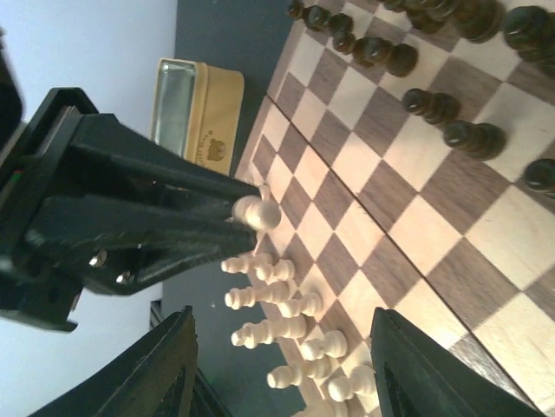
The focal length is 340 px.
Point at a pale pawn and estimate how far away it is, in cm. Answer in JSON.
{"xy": [334, 347], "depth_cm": 20.8}
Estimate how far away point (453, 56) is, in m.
0.16
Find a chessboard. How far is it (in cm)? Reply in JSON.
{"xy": [432, 234], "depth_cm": 16.4}
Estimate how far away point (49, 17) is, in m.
0.58
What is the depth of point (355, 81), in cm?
20.8
